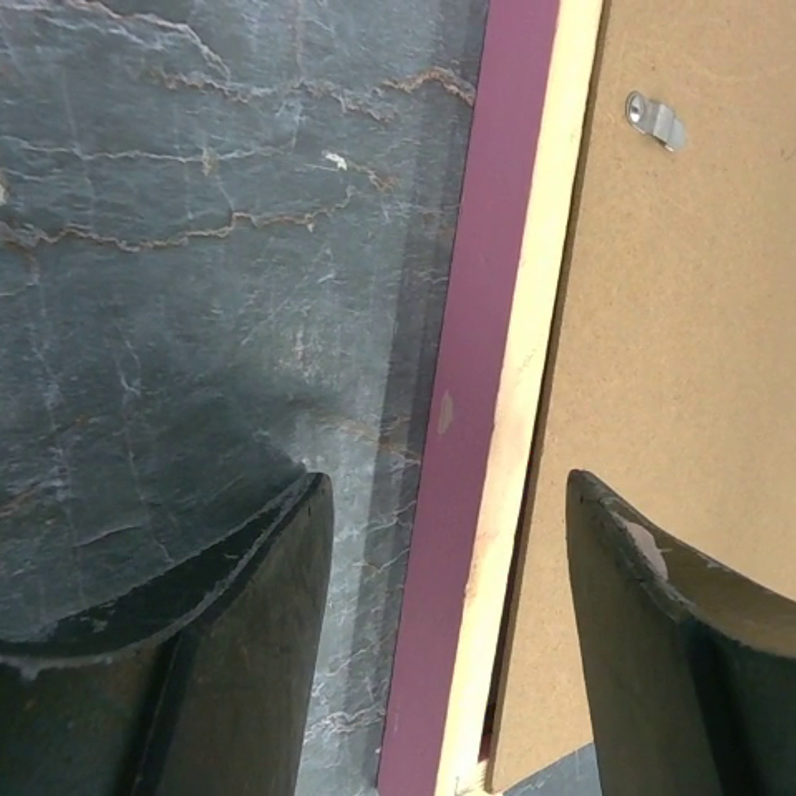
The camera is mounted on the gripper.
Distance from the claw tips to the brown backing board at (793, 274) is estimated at 16.7 centimetres.
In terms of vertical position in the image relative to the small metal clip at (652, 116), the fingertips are further down.
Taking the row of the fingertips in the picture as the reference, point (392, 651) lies below it.
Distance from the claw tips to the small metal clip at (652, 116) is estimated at 10.7 centimetres.
